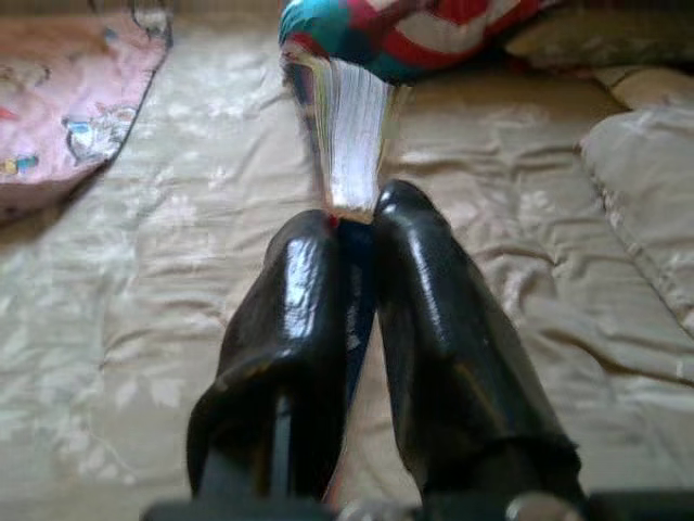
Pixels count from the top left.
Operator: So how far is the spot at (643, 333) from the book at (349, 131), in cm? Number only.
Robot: 50.5
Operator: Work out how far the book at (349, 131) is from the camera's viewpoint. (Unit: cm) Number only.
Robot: 10.5
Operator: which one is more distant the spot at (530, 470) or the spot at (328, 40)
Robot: spot at (328, 40)
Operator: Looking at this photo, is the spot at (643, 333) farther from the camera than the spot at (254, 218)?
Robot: no
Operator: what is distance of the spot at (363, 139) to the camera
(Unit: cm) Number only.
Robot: 10.4
